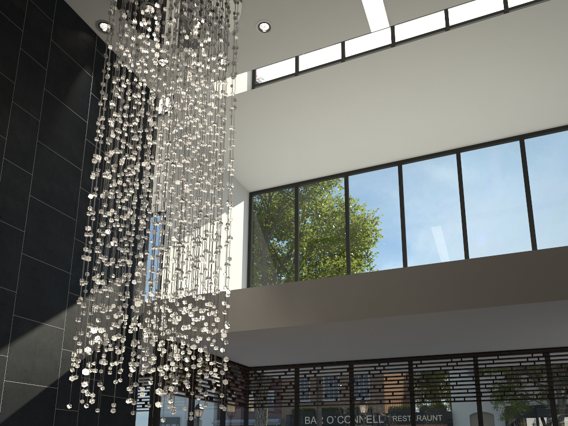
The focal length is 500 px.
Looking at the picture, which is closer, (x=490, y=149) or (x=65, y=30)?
(x=65, y=30)

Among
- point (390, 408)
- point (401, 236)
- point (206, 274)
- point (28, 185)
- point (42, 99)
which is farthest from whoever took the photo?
point (401, 236)

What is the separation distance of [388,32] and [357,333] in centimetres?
330

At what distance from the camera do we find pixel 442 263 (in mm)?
4904

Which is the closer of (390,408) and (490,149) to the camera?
(390,408)

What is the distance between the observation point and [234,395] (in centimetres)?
725

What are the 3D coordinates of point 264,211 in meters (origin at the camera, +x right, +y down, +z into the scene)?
(-0.34, 0.00, 8.88)

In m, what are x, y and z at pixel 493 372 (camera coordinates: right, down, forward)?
(2.78, 2.07, 6.31)

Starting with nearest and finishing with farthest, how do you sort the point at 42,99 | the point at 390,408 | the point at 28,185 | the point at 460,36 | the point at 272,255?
the point at 28,185
the point at 42,99
the point at 460,36
the point at 390,408
the point at 272,255

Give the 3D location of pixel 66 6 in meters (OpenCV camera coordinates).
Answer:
(-2.23, -2.05, 5.73)

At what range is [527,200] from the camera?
717 centimetres

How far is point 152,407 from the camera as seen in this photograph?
546 cm

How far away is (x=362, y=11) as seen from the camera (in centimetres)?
582

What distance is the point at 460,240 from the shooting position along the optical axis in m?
7.32

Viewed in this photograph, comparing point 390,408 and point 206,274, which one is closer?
point 390,408

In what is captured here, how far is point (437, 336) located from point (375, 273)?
4.09 ft

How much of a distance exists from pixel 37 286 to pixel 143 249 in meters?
1.64

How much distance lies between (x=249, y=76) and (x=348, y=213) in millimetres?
2669

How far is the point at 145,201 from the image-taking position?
3.94 metres

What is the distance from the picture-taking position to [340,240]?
8.07 m

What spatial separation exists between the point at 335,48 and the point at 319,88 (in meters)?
0.66

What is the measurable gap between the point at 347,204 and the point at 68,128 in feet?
14.4

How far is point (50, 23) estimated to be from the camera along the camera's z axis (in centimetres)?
545
